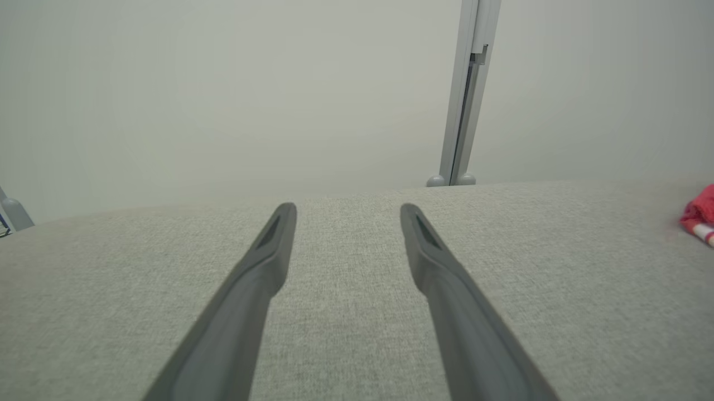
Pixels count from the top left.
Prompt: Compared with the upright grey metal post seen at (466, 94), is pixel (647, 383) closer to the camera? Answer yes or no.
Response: Yes

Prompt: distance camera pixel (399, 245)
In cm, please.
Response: 20.9 centimetres

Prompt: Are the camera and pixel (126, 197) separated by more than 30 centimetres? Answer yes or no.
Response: Yes

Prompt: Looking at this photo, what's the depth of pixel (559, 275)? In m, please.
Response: 0.173 metres

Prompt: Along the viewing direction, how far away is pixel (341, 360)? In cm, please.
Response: 13.1 centimetres

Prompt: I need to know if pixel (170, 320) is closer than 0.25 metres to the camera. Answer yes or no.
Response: Yes

